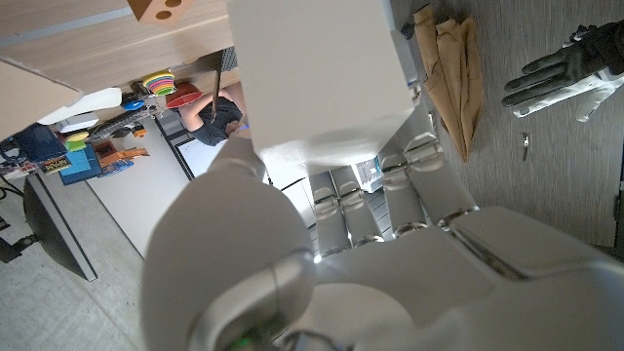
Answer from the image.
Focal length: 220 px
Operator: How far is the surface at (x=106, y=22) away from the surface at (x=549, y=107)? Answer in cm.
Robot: 171.7 cm
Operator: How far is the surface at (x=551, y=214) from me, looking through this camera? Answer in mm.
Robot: 1322 mm
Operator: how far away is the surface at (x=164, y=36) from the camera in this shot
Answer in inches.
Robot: 16.9 in
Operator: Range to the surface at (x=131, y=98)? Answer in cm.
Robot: 77.5 cm
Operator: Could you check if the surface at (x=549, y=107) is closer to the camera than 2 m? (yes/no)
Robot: Yes
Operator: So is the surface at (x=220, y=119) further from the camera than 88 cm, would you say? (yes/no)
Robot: Yes
